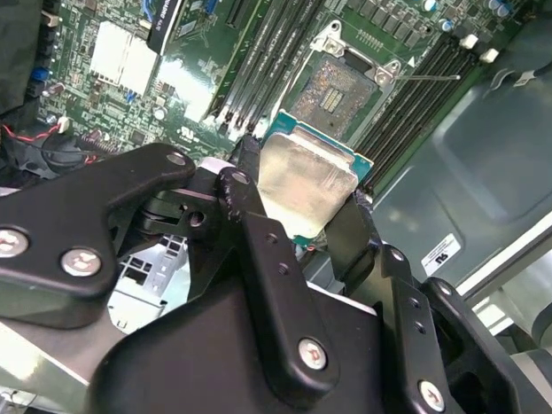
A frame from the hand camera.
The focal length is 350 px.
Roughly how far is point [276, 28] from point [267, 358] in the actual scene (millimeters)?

approx. 251 mm

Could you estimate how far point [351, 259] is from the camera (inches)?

approx. 5.2 in

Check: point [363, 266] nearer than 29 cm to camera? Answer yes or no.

yes

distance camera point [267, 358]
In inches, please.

approx. 2.4 in

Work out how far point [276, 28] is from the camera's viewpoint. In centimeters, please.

approx. 25.7 cm

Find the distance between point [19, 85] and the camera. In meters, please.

approx. 0.254 m

